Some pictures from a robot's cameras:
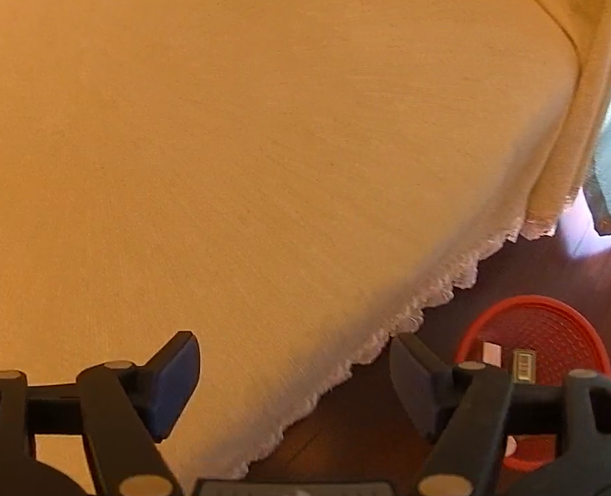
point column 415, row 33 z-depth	15.1 inches
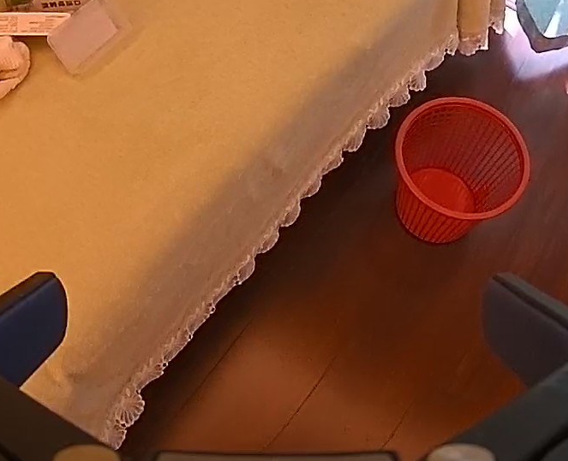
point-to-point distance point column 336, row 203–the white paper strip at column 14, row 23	23.3 inches
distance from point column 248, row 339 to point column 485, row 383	14.7 inches
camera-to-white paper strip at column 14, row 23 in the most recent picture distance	25.2 inches
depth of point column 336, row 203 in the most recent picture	41.5 inches
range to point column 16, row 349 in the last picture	4.6 inches
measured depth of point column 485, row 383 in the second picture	37.8 inches
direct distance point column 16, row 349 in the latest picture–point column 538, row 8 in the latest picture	46.6 inches
